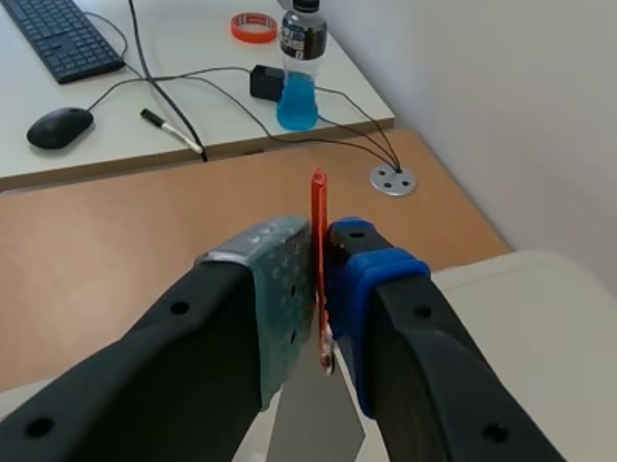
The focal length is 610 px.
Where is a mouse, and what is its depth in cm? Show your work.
Position in the image: (61, 127)
Edges: (34, 146), (84, 109)
Size in pixels = sqrt((84 - 34)^2 + (146 - 109)^2) = 62 px
Physical size: about 9.4 cm
Distance = focal length * physical size / size in pixels = 610 * 9.4 / 62 = 92.5 cm
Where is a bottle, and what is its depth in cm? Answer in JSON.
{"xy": [301, 61], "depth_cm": 93.1}
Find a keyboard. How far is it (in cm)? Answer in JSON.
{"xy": [47, 19], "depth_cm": 110.2}
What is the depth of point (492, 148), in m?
0.897
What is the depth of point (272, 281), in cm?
11.0
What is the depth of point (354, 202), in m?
0.929
